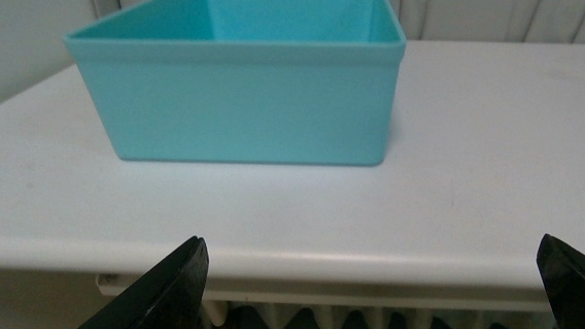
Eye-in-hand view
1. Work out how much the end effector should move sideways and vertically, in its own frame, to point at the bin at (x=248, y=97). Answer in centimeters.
left by 7.2 cm, down by 5.4 cm
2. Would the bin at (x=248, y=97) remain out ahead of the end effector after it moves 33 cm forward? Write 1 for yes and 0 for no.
0
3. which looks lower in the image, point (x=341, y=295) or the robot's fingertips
point (x=341, y=295)
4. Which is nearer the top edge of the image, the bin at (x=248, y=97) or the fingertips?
the bin at (x=248, y=97)
